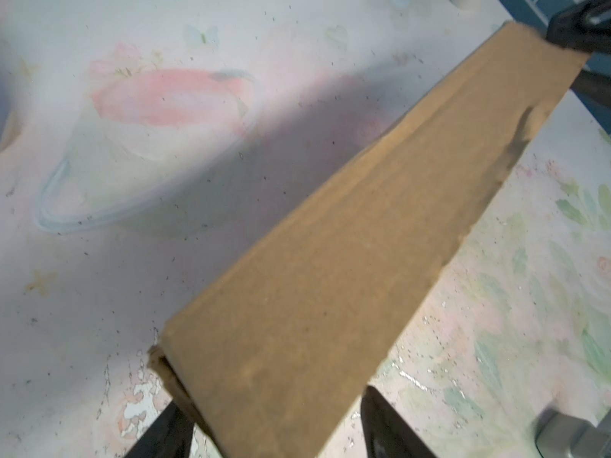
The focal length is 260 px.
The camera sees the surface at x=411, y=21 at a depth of 475mm.
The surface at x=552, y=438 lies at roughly 278mm from the camera.
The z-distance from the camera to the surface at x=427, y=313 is 294mm.
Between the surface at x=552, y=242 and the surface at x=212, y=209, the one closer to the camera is the surface at x=212, y=209.
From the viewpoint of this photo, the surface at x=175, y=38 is 313mm away.
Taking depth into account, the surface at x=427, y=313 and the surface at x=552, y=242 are 236mm apart.
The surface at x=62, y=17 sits 276mm from the camera.
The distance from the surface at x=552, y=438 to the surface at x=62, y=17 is 674mm.
